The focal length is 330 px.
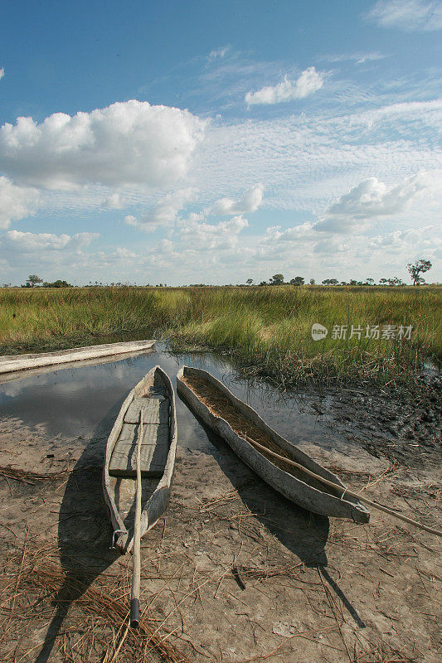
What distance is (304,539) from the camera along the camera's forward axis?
3018 millimetres

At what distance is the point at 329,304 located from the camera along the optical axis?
12.5 metres

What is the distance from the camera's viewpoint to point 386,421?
595 cm

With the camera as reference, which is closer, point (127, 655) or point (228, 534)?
point (127, 655)

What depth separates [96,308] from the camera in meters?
14.6

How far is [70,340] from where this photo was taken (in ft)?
40.5

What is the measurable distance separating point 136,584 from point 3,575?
1.39m

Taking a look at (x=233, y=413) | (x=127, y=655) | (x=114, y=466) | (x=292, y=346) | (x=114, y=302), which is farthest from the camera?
(x=114, y=302)

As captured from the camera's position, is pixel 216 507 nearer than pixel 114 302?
Yes

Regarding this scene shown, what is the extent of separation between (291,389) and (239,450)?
3764 millimetres

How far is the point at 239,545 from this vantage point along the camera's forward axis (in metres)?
2.95

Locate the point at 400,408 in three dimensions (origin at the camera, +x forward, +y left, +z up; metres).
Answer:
(6.57, -3.55, -1.53)

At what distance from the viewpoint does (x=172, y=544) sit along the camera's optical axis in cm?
294

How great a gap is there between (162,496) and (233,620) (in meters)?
1.06

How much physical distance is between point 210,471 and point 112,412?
2.79 metres

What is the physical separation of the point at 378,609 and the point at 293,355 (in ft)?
21.4

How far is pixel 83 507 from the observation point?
3414 millimetres

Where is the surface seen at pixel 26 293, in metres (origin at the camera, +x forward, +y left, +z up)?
(17.95, 10.55, 2.04)

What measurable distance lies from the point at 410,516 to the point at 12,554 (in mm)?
3705

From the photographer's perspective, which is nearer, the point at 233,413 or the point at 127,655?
the point at 127,655

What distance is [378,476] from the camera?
161 inches

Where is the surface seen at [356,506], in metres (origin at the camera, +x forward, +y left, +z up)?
(2.68, -1.09, -1.42)

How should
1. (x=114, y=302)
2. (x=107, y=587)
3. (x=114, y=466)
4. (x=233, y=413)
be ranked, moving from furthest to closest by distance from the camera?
1. (x=114, y=302)
2. (x=233, y=413)
3. (x=114, y=466)
4. (x=107, y=587)
